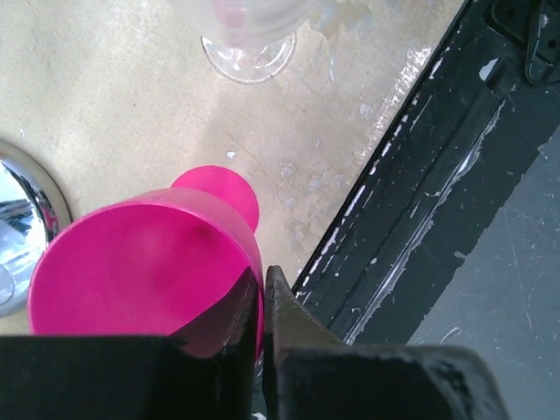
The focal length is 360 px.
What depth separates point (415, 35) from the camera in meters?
0.262

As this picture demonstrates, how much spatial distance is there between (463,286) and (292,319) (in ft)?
0.882

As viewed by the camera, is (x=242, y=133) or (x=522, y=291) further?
(x=522, y=291)

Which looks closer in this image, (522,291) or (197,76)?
(197,76)

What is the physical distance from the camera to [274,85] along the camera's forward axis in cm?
26.4

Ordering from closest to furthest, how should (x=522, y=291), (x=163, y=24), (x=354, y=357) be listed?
(x=354, y=357) < (x=163, y=24) < (x=522, y=291)

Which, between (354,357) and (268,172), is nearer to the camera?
(354,357)

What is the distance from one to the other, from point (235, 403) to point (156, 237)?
0.392 feet

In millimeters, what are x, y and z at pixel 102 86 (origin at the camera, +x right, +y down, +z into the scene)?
(-128, -89, 256)

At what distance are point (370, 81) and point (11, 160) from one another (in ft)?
0.876

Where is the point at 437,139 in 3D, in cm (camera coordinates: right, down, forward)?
(12.3, -5.5, 27.6)

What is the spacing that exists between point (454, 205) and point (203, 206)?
229 mm

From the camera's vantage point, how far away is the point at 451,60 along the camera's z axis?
0.266 m

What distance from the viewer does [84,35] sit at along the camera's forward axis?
0.814 feet

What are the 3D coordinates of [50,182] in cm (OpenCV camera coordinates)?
(-17.1, -2.0, 26.4)

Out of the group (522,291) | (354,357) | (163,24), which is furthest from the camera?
(522,291)

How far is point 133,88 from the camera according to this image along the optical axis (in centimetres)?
25.8

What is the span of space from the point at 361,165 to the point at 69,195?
227 mm

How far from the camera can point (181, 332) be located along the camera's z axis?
81 millimetres

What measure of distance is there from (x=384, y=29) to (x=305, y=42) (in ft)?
0.193

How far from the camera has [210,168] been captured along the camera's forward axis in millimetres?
272

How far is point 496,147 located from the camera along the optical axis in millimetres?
278

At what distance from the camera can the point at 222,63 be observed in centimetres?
25.7
